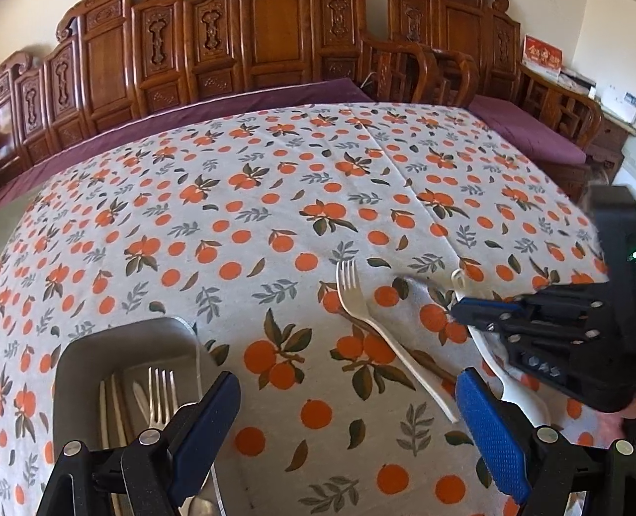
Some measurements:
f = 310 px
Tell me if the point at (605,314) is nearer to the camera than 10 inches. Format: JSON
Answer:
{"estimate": true}
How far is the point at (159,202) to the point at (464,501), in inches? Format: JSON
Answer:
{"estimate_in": 17.5}
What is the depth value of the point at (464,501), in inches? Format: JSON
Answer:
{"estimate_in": 5.3}
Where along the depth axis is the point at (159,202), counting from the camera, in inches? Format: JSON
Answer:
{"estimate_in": 14.2}
